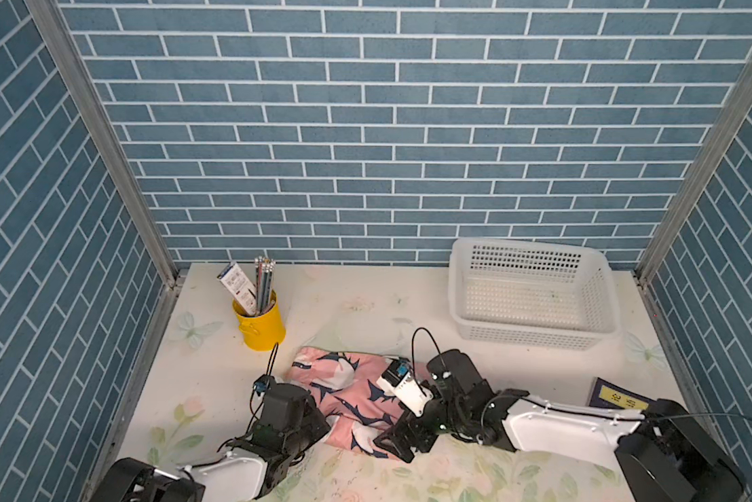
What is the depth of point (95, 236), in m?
0.957
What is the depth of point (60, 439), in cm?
85.6
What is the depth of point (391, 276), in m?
1.246
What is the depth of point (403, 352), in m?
1.074
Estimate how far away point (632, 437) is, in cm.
52.3
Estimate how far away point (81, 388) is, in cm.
91.8
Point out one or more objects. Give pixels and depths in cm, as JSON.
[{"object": "yellow pen cup", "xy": [265, 331], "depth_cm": 103.1}, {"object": "white plastic mesh basket", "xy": [522, 294], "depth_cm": 119.0}, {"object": "white paper card in cup", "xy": [231, 276], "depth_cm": 98.4}, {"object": "pens in cup", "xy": [263, 268], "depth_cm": 99.7}]
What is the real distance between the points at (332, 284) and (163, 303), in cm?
42.1
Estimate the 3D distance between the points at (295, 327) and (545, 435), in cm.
66.6
